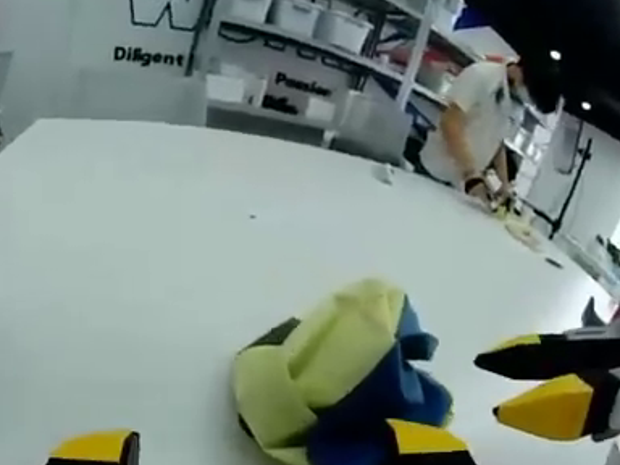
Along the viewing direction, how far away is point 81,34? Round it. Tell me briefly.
Approximately 6 ft.
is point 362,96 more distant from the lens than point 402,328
yes
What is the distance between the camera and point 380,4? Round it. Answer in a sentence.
The depth is 7 ft.
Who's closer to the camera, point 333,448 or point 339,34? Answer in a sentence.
Point 333,448 sits closer.
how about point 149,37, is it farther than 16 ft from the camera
no
